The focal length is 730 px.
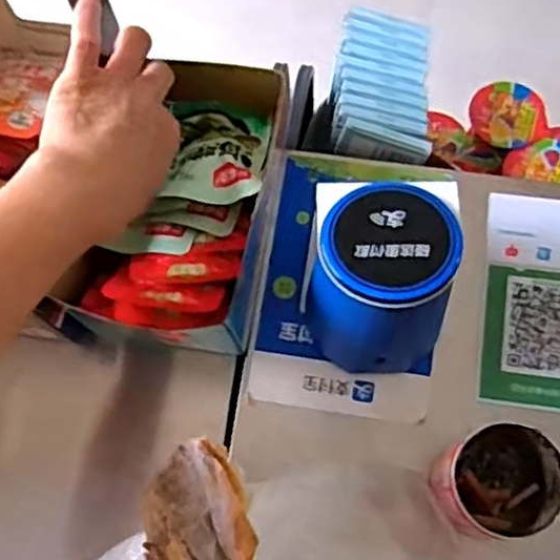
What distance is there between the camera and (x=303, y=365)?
1.585ft

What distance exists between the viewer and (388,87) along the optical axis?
1.817ft

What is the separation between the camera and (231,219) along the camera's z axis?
470 mm

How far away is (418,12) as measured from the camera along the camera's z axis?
147.3cm

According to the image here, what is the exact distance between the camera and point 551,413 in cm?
46.9

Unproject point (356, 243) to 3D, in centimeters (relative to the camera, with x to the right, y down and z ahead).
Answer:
(4.0, -1.8, 38.4)

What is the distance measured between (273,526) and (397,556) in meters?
0.074

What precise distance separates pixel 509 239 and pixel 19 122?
0.334 metres

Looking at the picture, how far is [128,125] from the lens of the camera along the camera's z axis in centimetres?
41.4

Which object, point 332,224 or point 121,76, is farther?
point 121,76

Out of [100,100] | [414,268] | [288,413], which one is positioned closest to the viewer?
[414,268]

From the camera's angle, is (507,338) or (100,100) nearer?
(100,100)

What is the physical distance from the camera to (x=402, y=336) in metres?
0.439

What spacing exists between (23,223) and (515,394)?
32.1 cm

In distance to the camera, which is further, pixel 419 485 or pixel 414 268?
pixel 419 485

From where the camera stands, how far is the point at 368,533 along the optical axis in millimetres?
411

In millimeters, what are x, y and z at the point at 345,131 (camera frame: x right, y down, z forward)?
(48, -108, 551)

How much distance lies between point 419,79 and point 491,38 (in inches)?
35.60

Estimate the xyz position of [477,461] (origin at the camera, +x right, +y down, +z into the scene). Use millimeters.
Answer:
(127, 117, 456)

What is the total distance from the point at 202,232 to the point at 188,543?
20.6cm

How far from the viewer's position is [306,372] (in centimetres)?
48.1

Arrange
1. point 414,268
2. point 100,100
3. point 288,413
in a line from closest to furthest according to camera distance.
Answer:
point 414,268 → point 100,100 → point 288,413

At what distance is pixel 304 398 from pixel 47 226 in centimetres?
20.6
